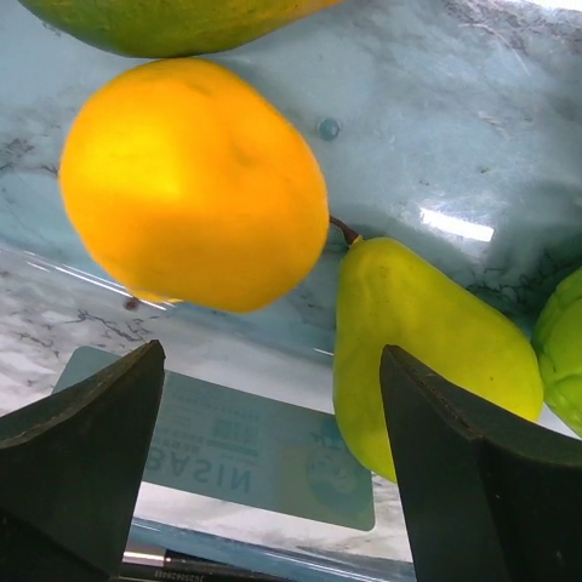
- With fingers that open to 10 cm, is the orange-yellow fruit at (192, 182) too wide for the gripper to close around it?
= Nope
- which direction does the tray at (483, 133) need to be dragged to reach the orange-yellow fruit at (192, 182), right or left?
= left
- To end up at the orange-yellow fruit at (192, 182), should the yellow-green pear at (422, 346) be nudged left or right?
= left
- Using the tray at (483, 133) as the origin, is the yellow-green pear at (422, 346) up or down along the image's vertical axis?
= down
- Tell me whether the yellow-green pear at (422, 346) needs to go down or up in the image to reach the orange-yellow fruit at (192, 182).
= up
